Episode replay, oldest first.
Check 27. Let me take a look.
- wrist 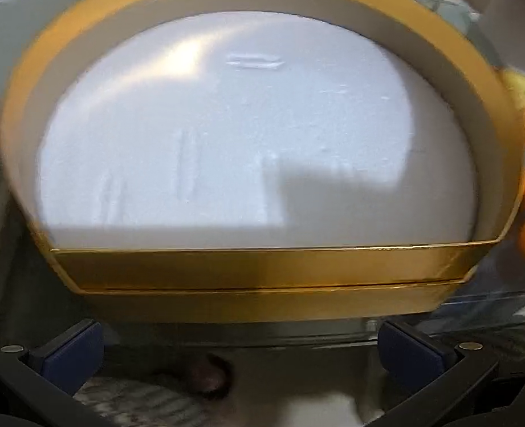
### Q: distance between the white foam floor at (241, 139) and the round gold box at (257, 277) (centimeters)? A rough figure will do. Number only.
14

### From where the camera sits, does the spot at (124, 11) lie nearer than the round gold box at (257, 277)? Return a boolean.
false

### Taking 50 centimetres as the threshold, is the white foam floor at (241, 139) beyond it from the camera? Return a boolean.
false

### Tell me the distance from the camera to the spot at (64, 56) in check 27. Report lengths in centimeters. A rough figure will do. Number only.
30

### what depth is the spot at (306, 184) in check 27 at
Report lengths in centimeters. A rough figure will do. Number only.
29

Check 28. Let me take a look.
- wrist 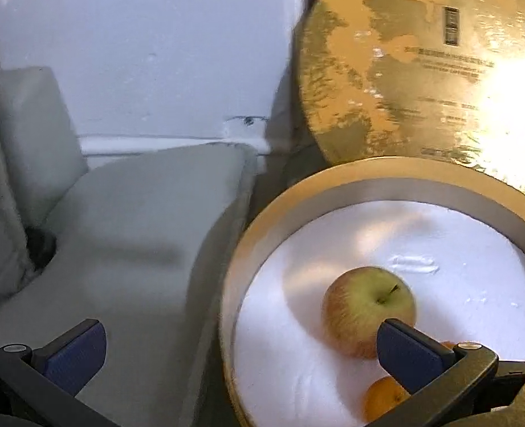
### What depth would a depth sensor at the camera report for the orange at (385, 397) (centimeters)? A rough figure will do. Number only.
29

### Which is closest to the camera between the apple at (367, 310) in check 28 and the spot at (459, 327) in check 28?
apple at (367, 310) in check 28

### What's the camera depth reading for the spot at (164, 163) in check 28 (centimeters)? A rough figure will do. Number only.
52

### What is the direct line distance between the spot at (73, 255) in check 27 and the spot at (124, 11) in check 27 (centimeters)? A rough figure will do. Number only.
26

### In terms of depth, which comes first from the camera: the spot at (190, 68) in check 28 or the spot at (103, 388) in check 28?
spot at (103, 388) in check 28

